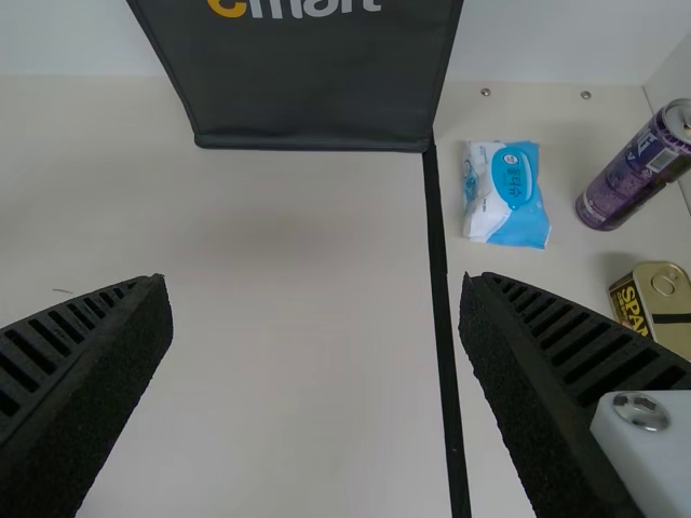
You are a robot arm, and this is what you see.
[INFO] depth reading for the purple can at pixel (x=635, y=174) (cm): 41
[INFO] distance from camera to the blue-and-white packet at pixel (x=509, y=195) (cm): 45
[INFO] the blue-and-white packet at pixel (x=509, y=195) aperture needed (cm): 9
[INFO] d(the black strip at pixel (x=443, y=324), the gold tin at pixel (x=661, y=302)) (cm): 21
[INFO] camera depth of the black strip at pixel (x=443, y=324) (cm): 45
